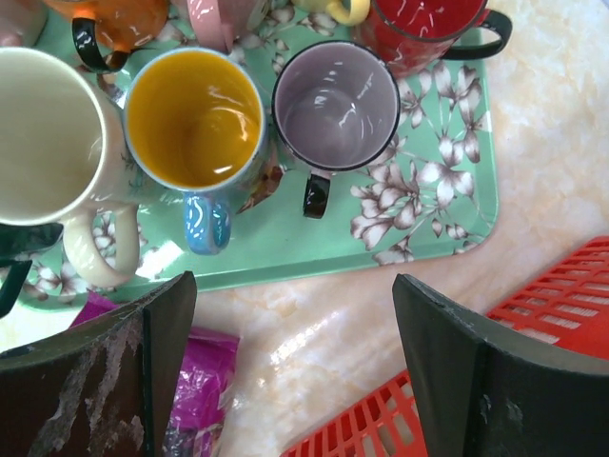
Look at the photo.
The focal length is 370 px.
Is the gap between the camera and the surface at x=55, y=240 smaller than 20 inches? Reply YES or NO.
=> YES.
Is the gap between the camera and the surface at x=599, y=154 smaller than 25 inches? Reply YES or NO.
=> YES.
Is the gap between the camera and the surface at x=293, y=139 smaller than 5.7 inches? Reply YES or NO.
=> NO.
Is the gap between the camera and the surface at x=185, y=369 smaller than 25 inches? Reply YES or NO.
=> YES.
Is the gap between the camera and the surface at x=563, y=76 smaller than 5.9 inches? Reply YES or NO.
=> NO.
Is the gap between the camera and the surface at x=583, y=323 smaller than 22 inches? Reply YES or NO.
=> YES.
